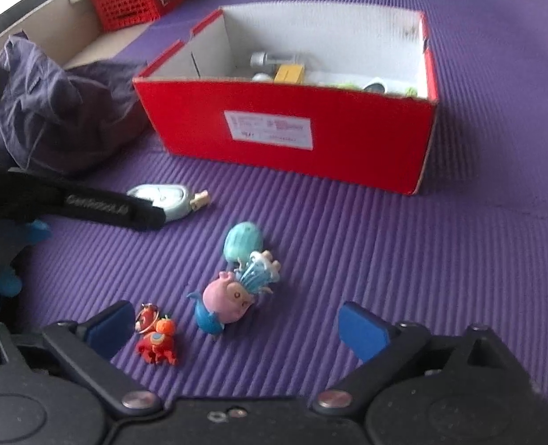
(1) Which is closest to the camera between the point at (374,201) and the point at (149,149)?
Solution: The point at (374,201)
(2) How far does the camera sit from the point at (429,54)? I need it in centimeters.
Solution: About 24.4 centimeters
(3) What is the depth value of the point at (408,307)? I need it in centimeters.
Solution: About 23.2 centimeters
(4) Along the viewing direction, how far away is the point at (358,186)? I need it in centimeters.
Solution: About 30.6 centimeters
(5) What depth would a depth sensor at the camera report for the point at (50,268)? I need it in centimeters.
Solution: About 30.2 centimeters
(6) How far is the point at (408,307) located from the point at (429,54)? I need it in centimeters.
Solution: About 21.5 centimeters
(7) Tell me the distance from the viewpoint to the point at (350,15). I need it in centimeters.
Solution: About 34.8 centimeters
